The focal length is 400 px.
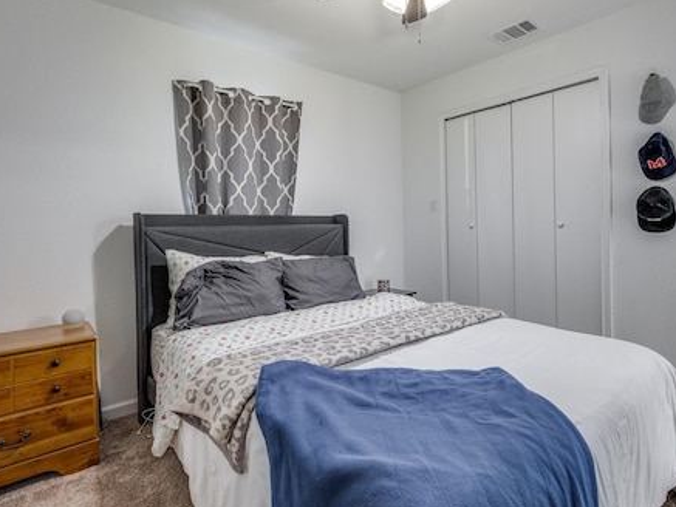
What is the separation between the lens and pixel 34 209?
2.17 meters

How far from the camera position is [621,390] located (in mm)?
1351

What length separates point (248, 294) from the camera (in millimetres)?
2330

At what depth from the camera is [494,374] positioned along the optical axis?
137 centimetres

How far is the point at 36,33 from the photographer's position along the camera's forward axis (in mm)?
2136

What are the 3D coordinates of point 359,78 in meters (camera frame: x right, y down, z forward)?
(0.20, -1.68, 3.68)

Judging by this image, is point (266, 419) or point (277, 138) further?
point (277, 138)

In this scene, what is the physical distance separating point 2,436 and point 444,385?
6.28 feet

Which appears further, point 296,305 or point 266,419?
point 296,305

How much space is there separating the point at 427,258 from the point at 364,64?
1958 mm

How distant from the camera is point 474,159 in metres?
3.62

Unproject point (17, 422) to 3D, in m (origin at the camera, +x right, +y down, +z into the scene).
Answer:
(-1.44, 0.76, 1.80)

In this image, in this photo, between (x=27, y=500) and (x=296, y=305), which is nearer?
(x=27, y=500)

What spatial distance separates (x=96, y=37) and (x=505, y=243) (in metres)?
3.40

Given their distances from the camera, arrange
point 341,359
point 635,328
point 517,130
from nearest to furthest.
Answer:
point 341,359 → point 635,328 → point 517,130

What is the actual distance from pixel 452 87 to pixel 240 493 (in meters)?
3.59

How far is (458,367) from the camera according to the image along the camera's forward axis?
153 cm

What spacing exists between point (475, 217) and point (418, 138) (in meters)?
1.02

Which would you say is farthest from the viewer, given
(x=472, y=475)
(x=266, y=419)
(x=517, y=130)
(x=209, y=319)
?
(x=517, y=130)

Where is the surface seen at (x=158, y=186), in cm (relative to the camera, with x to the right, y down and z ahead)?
(-121, -46, 261)

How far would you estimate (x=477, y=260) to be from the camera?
370cm

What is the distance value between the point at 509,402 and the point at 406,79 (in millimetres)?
3358

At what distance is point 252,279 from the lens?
7.87ft
